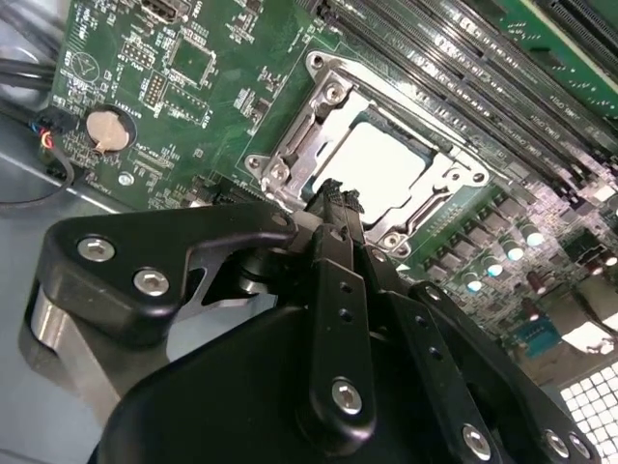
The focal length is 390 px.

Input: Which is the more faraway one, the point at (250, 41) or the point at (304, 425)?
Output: point at (250, 41)
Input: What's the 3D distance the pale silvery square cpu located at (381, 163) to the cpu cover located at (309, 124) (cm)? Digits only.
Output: 3.8
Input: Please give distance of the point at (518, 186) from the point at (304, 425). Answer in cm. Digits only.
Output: 17.1
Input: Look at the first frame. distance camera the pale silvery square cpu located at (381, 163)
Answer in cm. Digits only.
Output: 17.5
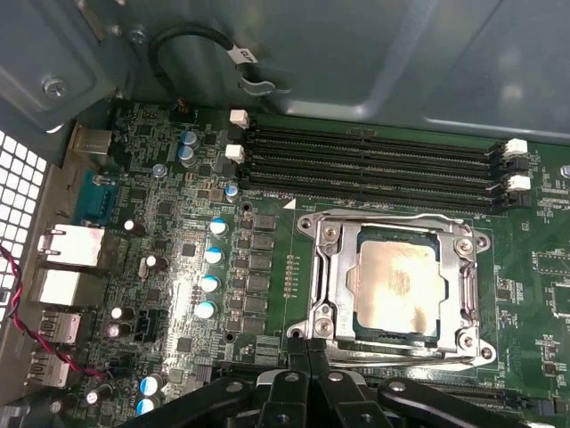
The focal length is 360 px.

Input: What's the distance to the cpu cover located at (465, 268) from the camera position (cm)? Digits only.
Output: 17.8
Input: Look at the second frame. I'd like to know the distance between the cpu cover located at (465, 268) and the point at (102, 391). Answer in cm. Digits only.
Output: 18.3
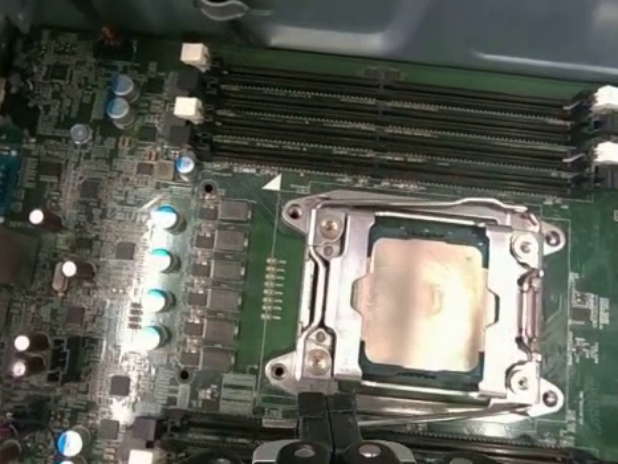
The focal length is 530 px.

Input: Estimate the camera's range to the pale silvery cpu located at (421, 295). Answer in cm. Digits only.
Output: 18.0
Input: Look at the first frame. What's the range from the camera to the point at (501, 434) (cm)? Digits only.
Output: 8.5
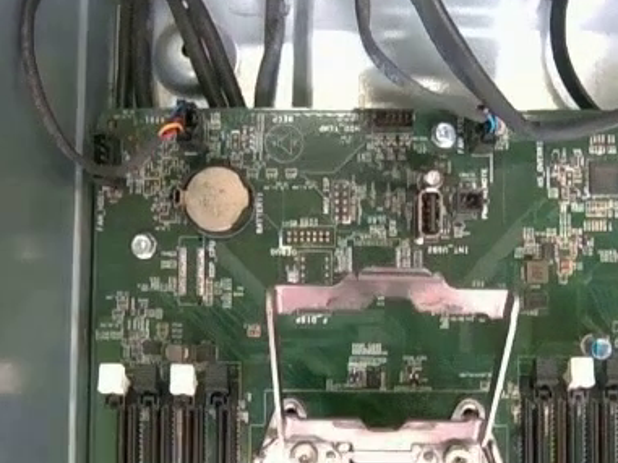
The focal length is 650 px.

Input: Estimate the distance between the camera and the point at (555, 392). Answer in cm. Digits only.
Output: 18.4
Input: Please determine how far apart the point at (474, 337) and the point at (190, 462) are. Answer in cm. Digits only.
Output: 9.5
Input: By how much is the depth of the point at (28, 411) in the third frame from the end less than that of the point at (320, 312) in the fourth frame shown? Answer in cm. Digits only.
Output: 5.2
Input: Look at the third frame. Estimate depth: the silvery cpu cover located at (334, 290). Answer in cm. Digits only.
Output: 18.2
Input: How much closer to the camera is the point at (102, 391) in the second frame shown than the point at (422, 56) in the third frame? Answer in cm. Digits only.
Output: 4.1
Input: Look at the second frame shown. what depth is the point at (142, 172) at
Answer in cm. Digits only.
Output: 19.1
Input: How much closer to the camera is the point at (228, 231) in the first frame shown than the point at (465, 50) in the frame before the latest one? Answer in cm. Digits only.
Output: 9.8
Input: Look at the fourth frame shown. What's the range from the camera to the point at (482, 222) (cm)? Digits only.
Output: 20.0
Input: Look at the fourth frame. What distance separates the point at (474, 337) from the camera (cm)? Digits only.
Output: 19.6
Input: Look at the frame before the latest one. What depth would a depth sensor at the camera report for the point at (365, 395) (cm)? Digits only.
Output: 18.1
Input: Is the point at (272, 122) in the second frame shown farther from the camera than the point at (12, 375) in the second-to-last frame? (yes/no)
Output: yes
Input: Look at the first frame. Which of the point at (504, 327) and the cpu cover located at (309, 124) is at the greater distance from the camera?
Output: point at (504, 327)
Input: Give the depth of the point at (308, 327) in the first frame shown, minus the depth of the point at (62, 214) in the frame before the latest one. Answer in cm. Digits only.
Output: -10.7
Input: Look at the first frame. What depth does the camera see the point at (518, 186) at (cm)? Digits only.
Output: 18.6
